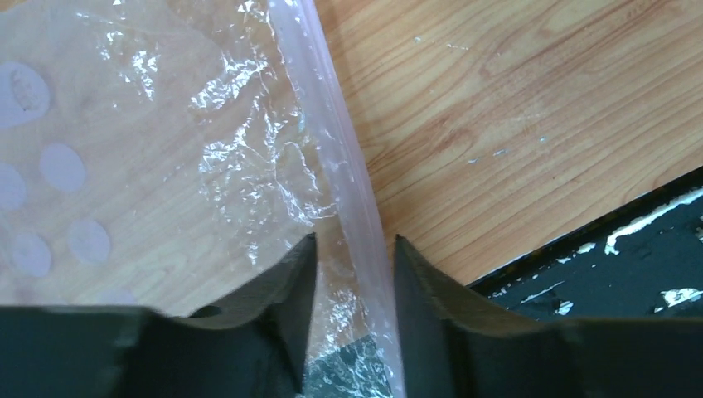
The distance from the camera to the spot at <287, 289> comes out to ninety millimetres.
The distance from the camera to the spot at <358, 97> comes out to one hundred fifty millimetres.
The distance from the camera to the spot at <196, 43> comes out to one hundred fifty-eight millimetres.
The distance from the camera to the spot at <56, 48> comes out to one hundred seventy-one millimetres.
The distance from the camera to the spot at <440, 208> comes out to one hundred fifty-four millimetres.
The distance from the camera to the spot at <216, 218> comes out to one hundred seventy-four millimetres.
Between the spot at <358, 97> and the spot at <216, 218>, the distance is ninety millimetres.
